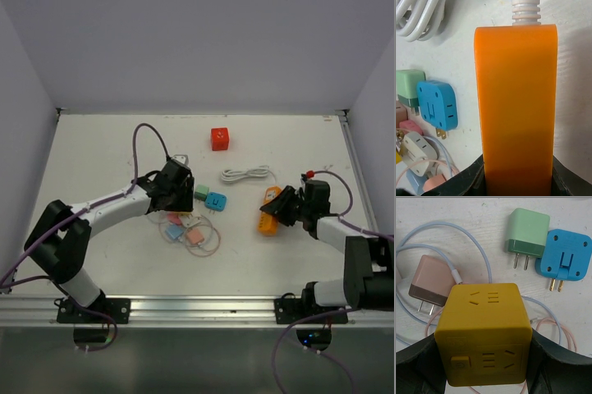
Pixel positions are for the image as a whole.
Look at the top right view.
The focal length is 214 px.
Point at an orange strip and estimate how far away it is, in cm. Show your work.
Position in the image: (516, 103)
Opposite edges: (482, 139), (553, 139)
Span in the image = 553 − 482 = 71 px
Real span ≈ 3.1 cm
Distance from the camera = focal length × real span / span in the image = 214 × 3.1 / 71 = 9.3 cm
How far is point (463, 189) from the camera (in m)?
0.079
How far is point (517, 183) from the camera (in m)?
0.100
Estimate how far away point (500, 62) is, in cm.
8.2
